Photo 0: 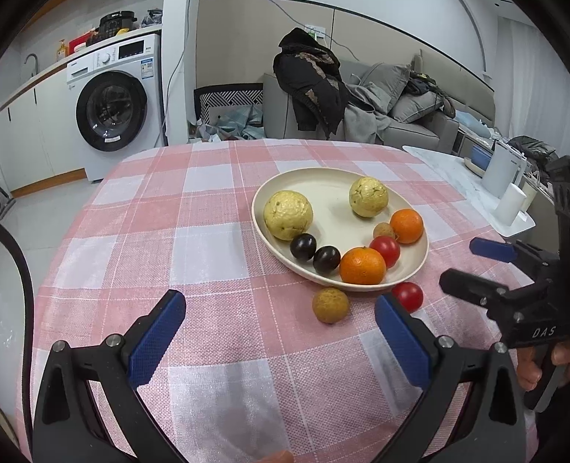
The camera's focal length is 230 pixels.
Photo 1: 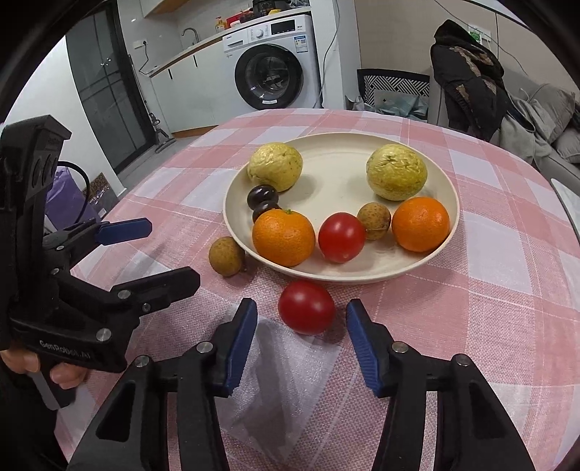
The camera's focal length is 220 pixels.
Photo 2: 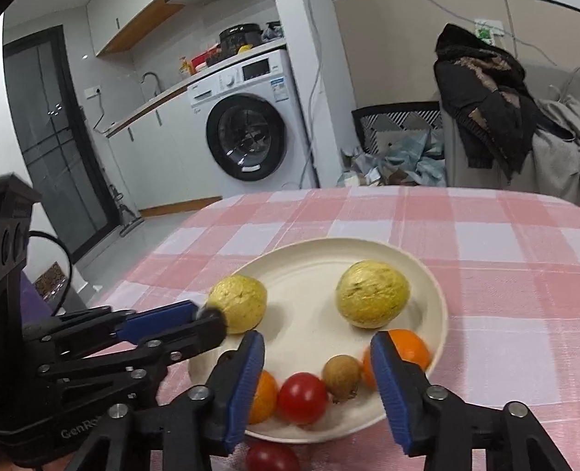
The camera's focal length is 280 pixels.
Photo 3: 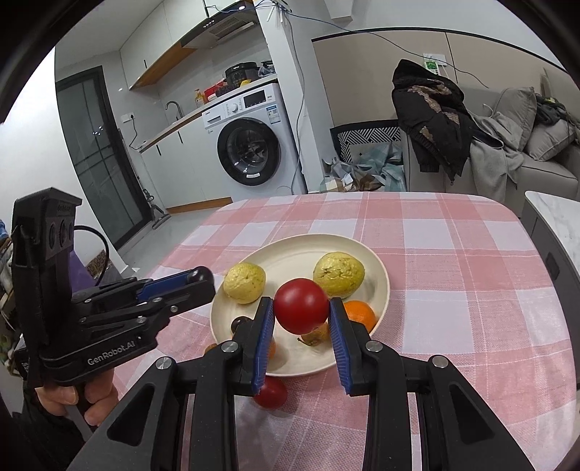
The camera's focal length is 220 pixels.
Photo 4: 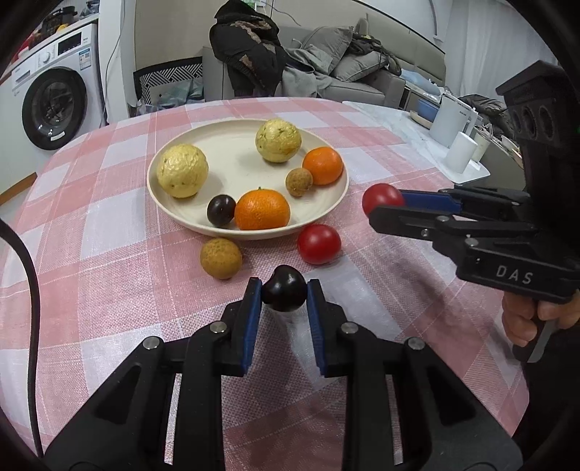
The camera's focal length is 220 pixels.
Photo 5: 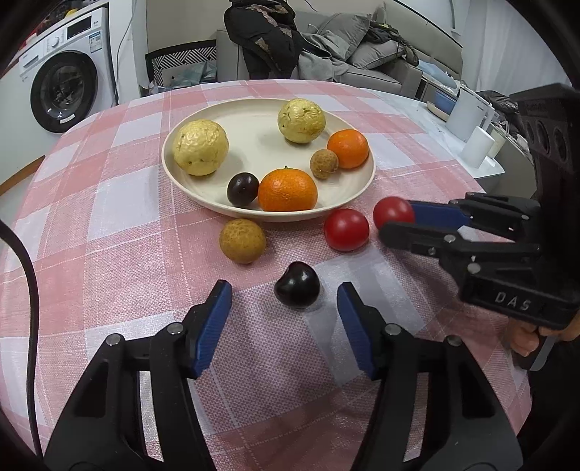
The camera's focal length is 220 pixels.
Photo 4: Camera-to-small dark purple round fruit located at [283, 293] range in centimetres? 11.3
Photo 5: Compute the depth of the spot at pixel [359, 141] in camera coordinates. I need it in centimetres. 18.8
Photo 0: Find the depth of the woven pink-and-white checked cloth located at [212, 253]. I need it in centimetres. 21.2
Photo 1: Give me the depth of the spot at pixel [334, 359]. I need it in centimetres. 11.2
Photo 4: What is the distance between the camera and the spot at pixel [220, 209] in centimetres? 16.0
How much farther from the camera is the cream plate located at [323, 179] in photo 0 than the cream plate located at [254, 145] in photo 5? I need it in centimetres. 9.0
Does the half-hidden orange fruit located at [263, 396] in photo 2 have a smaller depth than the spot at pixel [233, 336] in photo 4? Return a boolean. False
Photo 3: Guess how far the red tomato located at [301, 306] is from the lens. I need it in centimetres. 11.1
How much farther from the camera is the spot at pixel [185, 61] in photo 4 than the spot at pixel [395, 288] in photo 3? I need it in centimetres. 96.5
